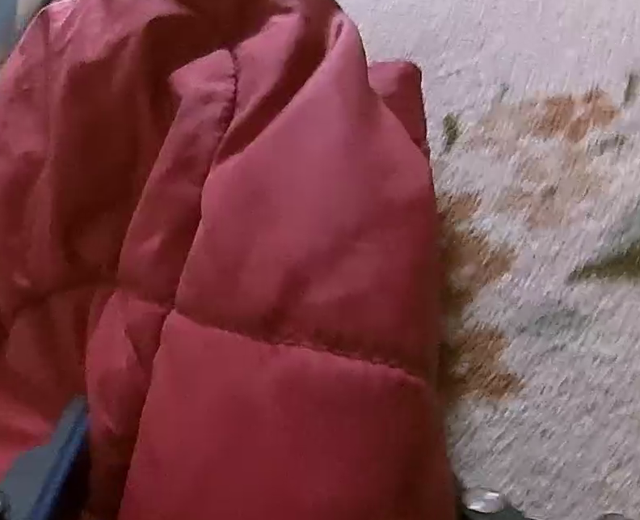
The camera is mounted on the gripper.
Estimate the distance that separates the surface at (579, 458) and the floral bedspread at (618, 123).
About 9.5 cm apart.
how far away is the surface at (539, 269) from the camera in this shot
13.2 cm.
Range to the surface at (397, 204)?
It's roughly 9.2 cm from the lens.
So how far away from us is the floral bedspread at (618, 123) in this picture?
The depth is 12.8 cm.
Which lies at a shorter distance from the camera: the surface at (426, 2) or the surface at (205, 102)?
That's the surface at (205, 102).
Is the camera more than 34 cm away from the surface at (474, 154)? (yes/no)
No.
